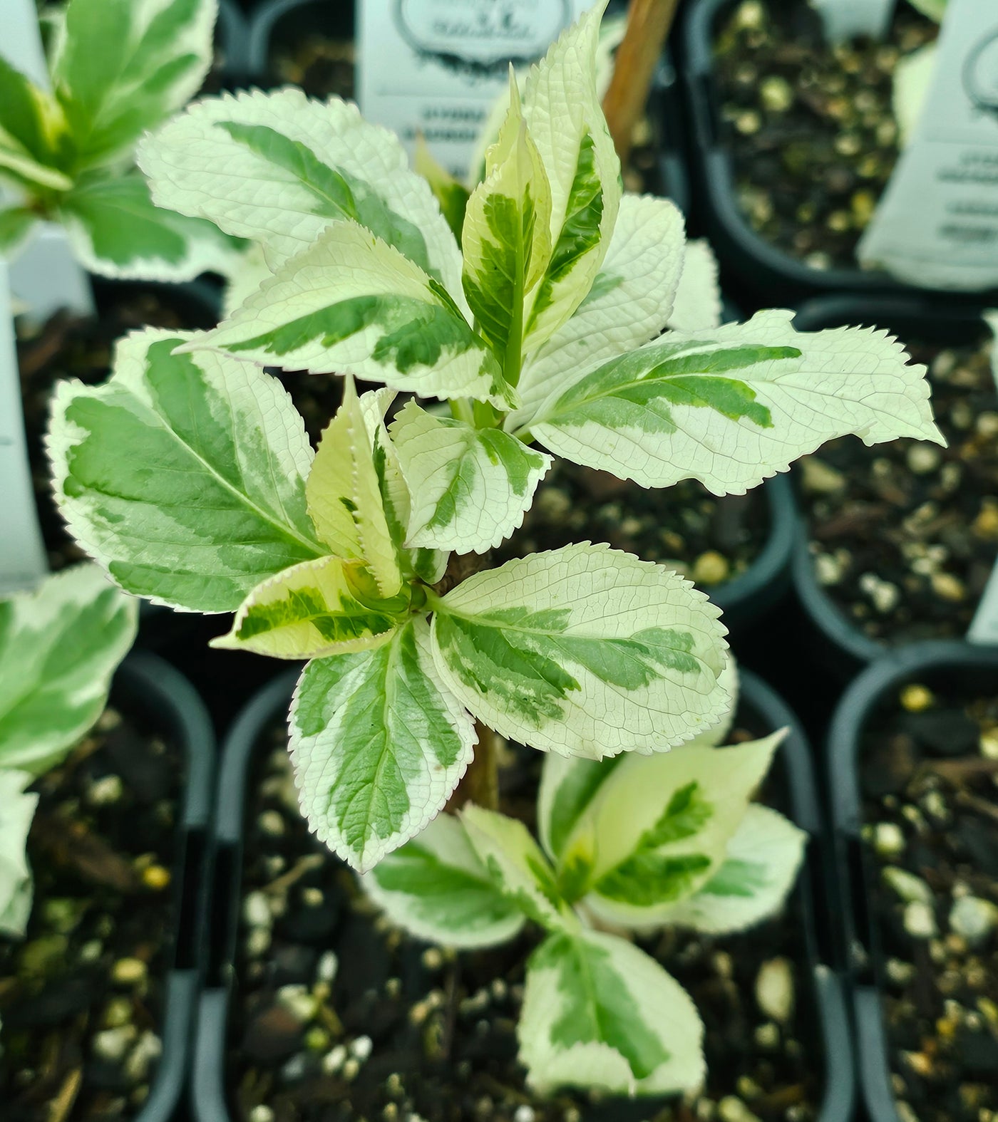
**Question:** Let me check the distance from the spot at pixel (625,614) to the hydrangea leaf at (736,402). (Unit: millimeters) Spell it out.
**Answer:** forty-two millimetres

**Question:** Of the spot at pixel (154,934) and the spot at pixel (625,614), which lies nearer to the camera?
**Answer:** the spot at pixel (625,614)

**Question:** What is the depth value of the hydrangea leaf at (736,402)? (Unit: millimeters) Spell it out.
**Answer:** two hundred ninety-two millimetres

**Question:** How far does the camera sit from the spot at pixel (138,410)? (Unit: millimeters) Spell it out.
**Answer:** three hundred sixteen millimetres

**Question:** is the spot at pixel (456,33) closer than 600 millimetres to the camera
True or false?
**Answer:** true

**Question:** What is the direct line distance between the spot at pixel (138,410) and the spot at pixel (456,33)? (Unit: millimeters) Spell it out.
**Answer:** one hundred sixty millimetres

